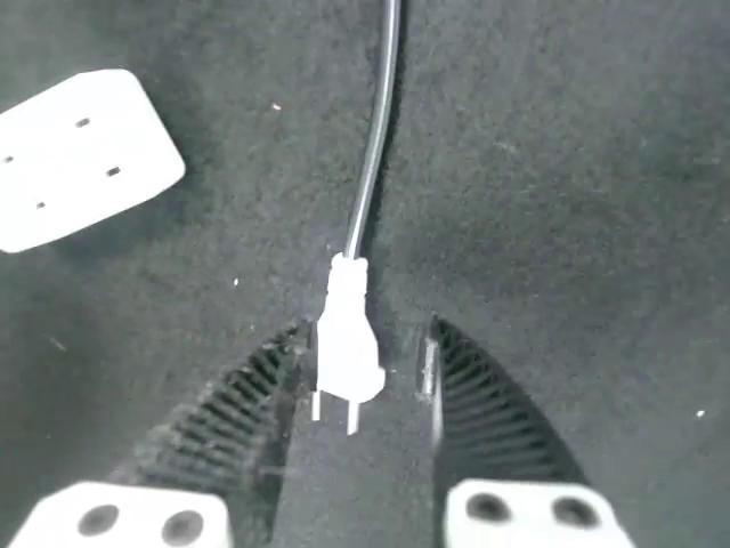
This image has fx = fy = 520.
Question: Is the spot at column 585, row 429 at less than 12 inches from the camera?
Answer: Yep

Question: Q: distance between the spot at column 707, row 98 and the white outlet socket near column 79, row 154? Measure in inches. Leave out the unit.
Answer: 5.8

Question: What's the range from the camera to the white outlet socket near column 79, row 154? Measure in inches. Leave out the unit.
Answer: 4.5

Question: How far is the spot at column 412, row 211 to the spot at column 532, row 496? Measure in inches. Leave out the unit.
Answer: 3.1

